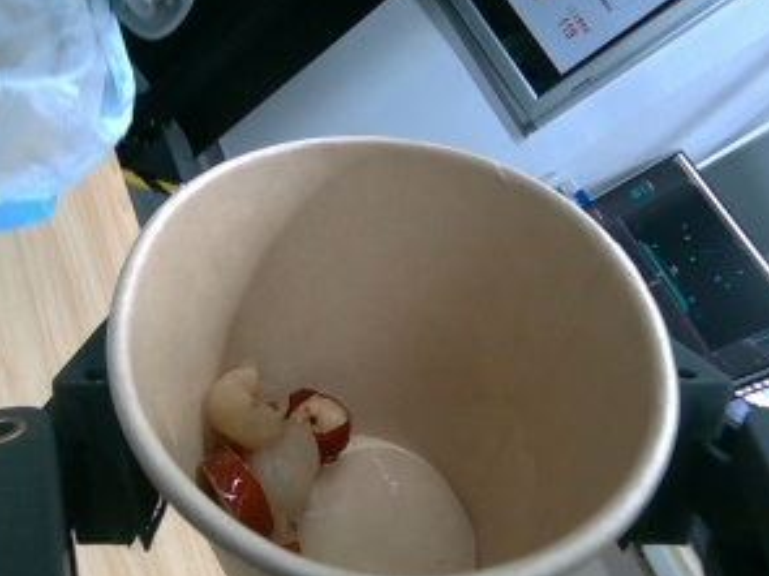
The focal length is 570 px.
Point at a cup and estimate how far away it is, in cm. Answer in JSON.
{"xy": [366, 264], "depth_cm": 12.1}
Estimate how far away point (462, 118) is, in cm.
147.8
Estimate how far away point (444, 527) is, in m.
0.121
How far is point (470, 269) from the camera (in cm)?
10.8
